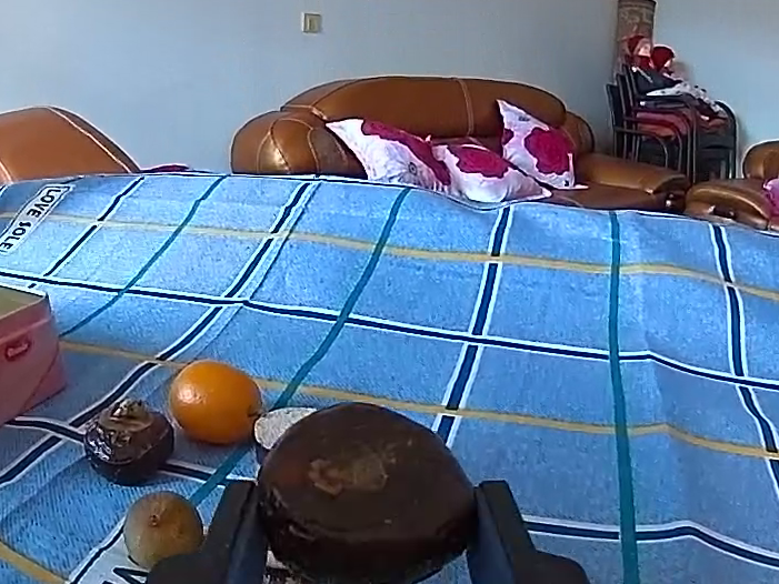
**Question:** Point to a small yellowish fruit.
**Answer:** 163,527

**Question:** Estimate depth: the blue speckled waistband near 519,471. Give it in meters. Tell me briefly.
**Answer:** I don't see the blue speckled waistband anywhere in the frame.

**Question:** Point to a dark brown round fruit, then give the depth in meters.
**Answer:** 365,497, 0.111 m

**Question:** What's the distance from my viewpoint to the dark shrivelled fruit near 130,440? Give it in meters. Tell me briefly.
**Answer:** Approximately 0.250 m.

